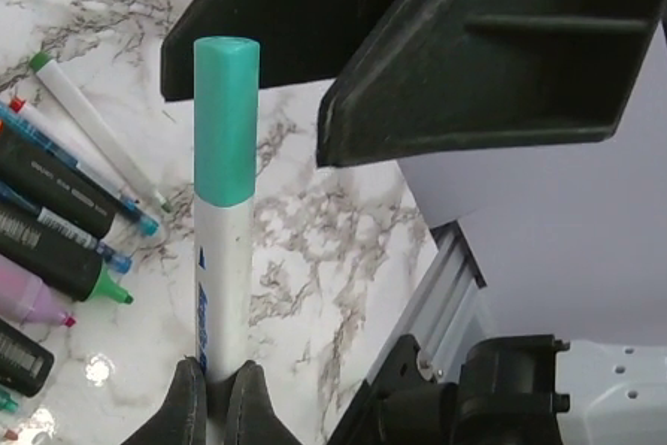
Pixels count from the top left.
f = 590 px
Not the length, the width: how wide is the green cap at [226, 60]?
My estimate is 1.2 centimeters.
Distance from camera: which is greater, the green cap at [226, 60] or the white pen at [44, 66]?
The white pen is the more distant one.
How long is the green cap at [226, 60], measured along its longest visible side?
My estimate is 3.1 centimeters.
